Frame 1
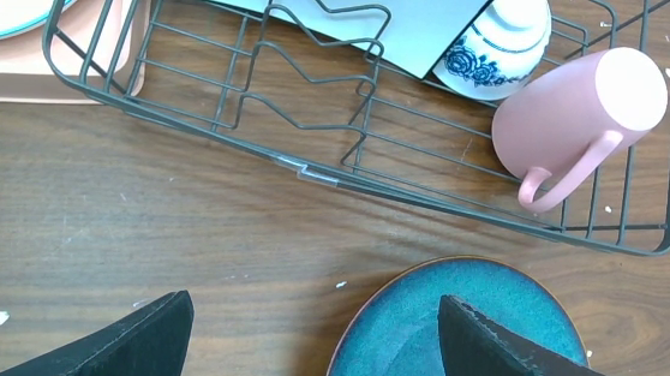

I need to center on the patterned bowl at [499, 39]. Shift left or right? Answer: Right.
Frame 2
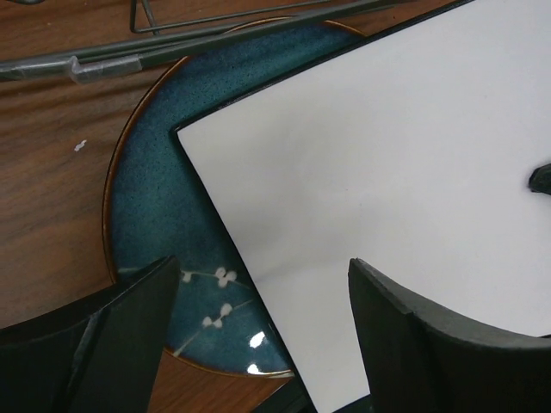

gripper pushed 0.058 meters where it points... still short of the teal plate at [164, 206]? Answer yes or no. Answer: No.
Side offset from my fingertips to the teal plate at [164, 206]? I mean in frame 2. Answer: Left by 0.054 meters.
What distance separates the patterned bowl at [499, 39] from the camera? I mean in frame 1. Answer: About 0.351 meters.
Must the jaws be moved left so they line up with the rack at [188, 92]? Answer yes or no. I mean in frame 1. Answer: Yes.
